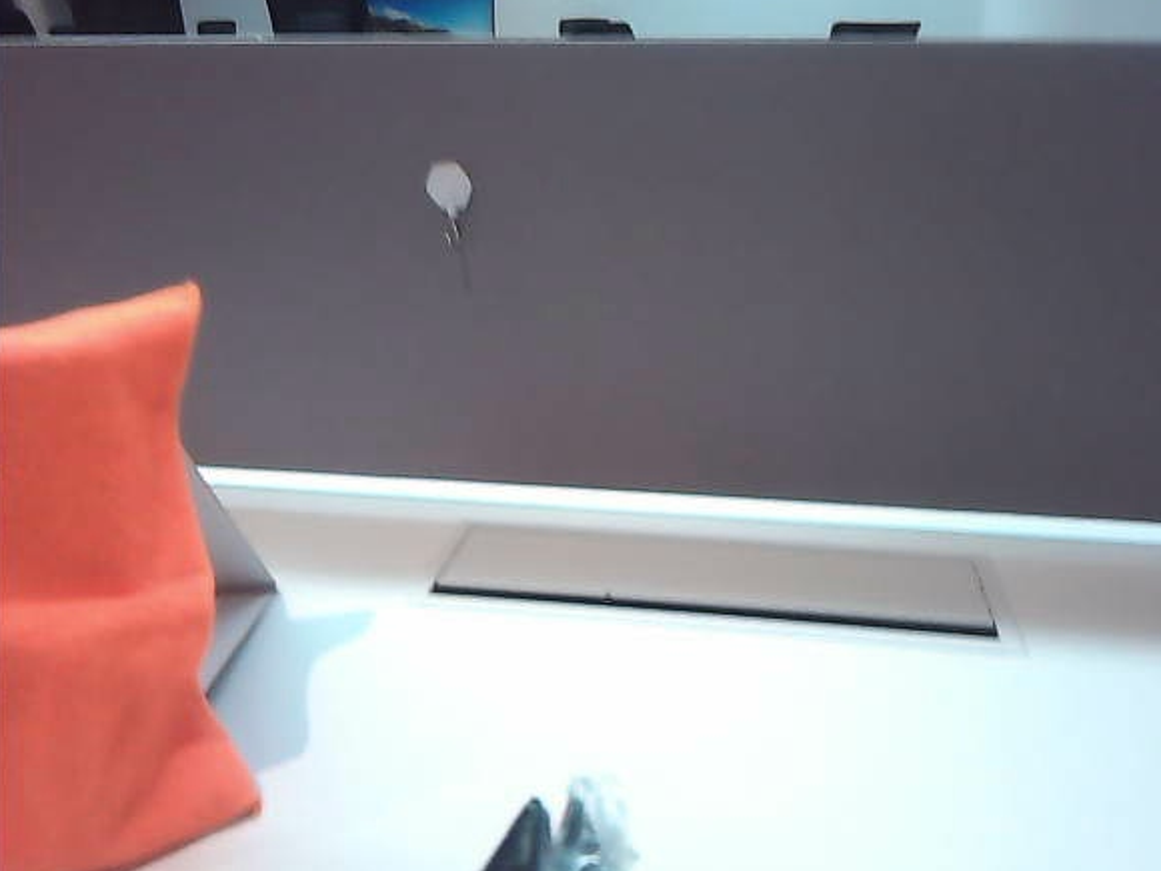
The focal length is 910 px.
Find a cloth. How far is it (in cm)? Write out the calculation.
Location: (93, 607)
Edges: (65, 315), (130, 868)
Span in the image = √((130 - 65)² + (868 - 315)²) = 557 px
True span ≈ 24.7 cm
Distance from the camera = focal length · true span / span in the image = 910 · 24.7 / 557 = 40.4 cm
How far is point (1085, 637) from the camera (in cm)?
56.8
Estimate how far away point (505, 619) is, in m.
0.584
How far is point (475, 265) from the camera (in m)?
0.640
